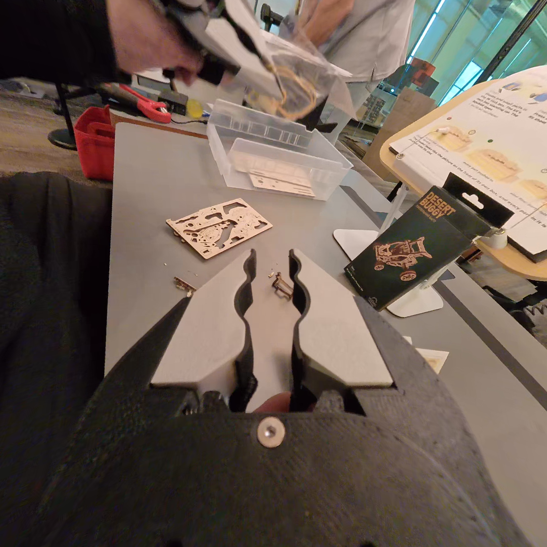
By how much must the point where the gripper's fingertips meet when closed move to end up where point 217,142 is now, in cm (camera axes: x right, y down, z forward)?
(-12.0, -26.4, 33.4)

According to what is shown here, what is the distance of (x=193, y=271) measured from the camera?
1.017 ft

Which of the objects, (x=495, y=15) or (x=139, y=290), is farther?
(x=495, y=15)

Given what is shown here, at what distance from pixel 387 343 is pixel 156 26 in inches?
12.98

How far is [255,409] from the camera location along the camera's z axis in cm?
22.4

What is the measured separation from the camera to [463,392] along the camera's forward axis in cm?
32.6

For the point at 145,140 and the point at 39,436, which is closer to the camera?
the point at 39,436

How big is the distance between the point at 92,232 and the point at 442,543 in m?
0.39

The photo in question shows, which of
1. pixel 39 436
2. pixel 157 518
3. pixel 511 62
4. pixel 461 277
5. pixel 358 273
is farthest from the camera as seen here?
pixel 511 62

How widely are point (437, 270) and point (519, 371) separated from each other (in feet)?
0.94

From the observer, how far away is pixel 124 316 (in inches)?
9.50

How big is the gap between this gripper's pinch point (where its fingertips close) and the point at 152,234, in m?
0.25

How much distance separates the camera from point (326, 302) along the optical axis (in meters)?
0.09

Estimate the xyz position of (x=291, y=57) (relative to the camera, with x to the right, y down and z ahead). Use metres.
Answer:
(0.044, -0.534, 0.568)

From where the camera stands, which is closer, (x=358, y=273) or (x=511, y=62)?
(x=358, y=273)

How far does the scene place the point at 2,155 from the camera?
123.3 cm

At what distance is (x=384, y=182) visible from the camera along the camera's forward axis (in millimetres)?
3179

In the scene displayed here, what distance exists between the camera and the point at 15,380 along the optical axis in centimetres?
18.3

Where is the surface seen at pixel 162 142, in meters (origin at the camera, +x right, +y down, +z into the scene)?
(-0.250, -0.296, 0.516)

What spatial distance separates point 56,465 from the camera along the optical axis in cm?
16.6

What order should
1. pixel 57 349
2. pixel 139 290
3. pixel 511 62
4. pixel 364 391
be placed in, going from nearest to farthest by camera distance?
pixel 364 391
pixel 57 349
pixel 139 290
pixel 511 62

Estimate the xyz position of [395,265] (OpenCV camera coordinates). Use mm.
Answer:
(182, -11, 343)

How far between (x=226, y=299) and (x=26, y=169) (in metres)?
1.81

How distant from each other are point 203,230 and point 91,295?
0.557 ft

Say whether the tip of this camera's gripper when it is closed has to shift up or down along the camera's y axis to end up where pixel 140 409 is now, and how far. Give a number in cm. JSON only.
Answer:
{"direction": "down", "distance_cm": 4.9}

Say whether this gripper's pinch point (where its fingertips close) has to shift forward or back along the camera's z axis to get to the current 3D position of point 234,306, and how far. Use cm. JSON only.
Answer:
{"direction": "back", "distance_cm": 6.3}

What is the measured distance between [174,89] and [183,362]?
1.00 m
